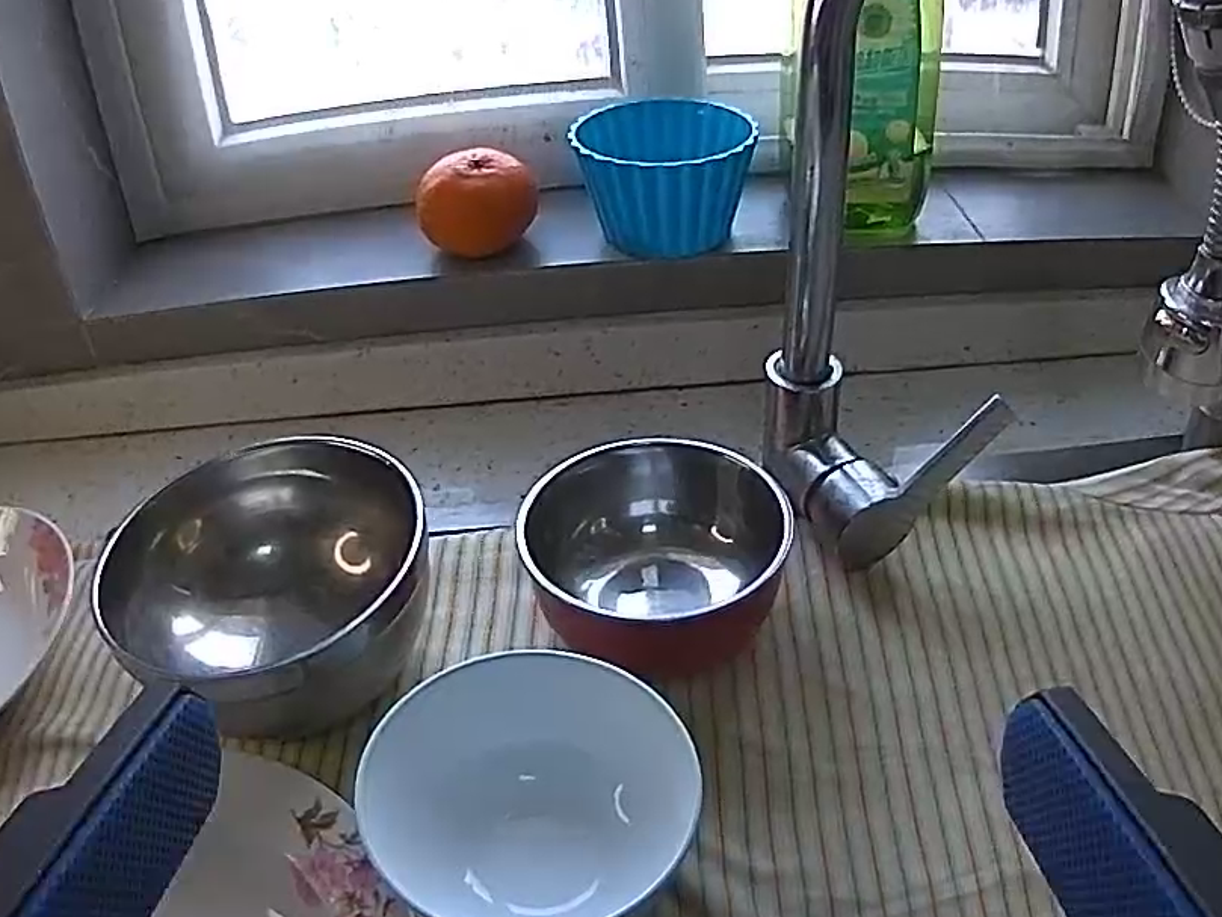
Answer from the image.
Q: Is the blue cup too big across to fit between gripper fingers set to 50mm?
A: yes
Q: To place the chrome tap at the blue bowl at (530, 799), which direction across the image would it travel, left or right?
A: left
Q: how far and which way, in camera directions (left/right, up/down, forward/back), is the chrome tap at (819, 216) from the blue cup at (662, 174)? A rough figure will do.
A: right: 57mm, down: 52mm, back: 135mm
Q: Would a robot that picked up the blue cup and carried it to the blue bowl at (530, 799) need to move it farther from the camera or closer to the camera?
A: closer
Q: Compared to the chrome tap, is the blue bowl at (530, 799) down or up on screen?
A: down
